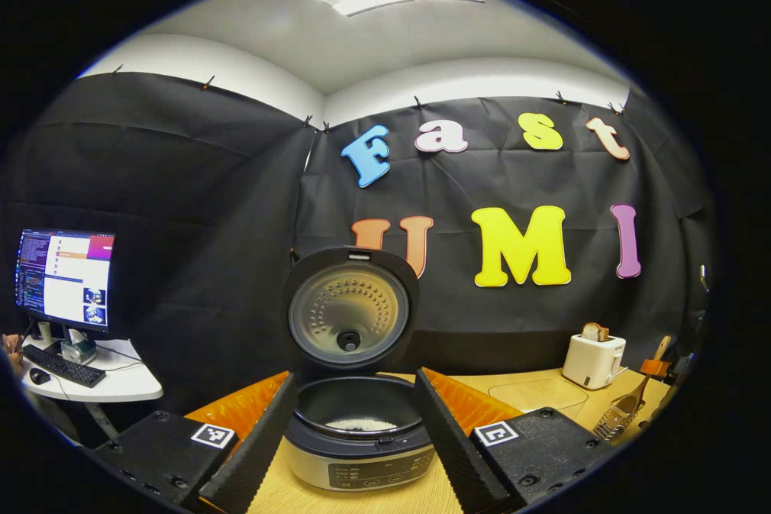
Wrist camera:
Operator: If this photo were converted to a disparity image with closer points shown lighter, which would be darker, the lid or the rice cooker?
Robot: the lid
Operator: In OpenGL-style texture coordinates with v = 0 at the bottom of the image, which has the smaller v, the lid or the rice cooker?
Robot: the rice cooker
